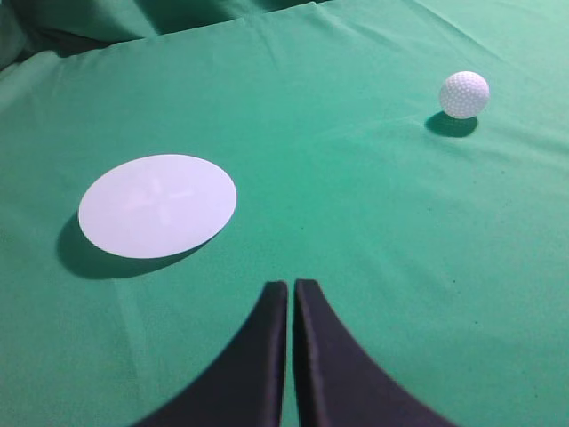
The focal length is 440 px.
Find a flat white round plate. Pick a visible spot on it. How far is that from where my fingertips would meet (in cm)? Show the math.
Where the fingertips would meet: pixel (292, 313), depth ~ 12.0 cm
Flat white round plate: pixel (157, 205), depth ~ 34.3 cm
Ahead = object depth - fingertip depth = 34.3 - 12.0 = 22.3 cm
Right of the fingertips ~ -10.2 cm
Down from the fingertips ~ -2.6 cm
Distance = sqrt(ahead**2 + right**2 + down**2) = sqrt(22.3**2 + (-10.2)**2 + (-2.6)**2) = 24.7 cm
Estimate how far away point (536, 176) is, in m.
0.32
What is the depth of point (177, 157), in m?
0.39
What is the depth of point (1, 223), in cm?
35.9
